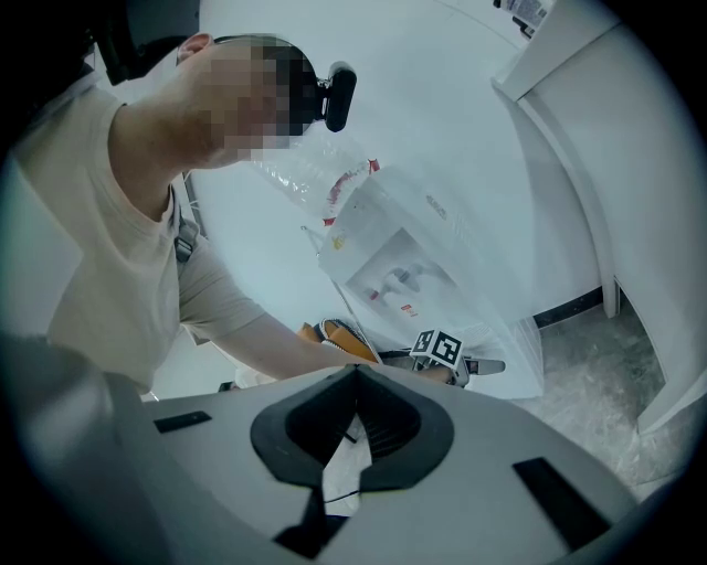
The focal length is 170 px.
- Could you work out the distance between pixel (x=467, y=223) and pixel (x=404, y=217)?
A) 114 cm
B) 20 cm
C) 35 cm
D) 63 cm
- C
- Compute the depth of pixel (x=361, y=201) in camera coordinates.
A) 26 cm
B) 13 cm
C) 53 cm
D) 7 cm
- A
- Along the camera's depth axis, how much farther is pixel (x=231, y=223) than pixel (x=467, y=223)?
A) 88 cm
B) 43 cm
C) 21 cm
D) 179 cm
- A
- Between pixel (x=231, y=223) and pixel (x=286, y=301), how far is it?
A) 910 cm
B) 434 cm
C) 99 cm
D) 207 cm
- C
